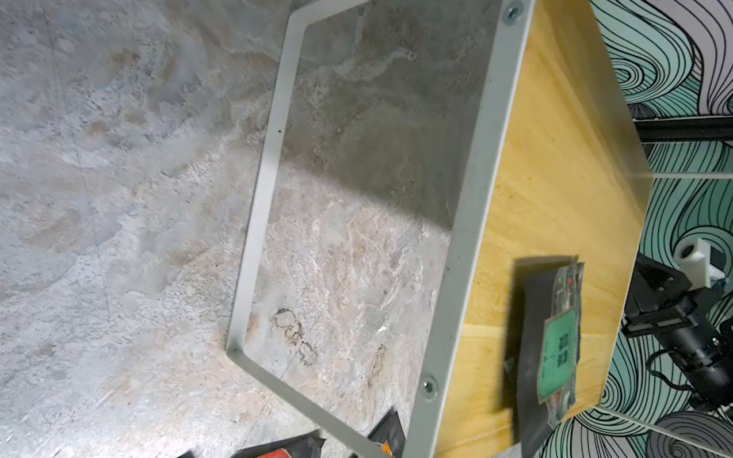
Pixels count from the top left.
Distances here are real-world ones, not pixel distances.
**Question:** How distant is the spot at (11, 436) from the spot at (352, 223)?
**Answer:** 0.226 m

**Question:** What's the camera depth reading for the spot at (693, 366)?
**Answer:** 0.433 m

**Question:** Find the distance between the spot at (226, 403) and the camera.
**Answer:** 0.249 m

